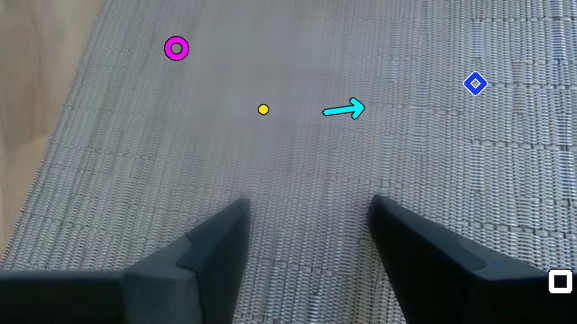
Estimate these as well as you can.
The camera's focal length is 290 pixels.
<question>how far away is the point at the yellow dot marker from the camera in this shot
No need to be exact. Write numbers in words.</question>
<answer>Thirteen centimetres</answer>
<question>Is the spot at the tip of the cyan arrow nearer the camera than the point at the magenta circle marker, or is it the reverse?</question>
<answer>The spot at the tip of the cyan arrow</answer>
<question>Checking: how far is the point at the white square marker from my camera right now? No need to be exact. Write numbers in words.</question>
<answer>Four centimetres</answer>
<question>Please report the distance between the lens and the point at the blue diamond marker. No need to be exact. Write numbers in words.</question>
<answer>Twelve centimetres</answer>
